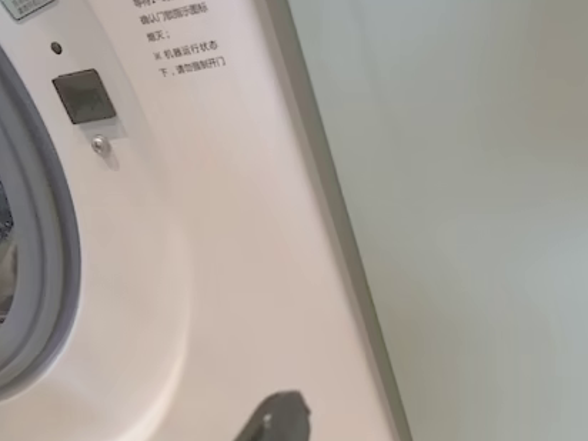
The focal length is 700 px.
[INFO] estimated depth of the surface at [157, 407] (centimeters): 43.1
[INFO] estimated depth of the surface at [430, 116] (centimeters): 29.4
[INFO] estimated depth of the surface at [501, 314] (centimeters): 33.0
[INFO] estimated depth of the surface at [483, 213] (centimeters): 30.7
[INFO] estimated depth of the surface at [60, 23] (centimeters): 34.2
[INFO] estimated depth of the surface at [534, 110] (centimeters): 27.9
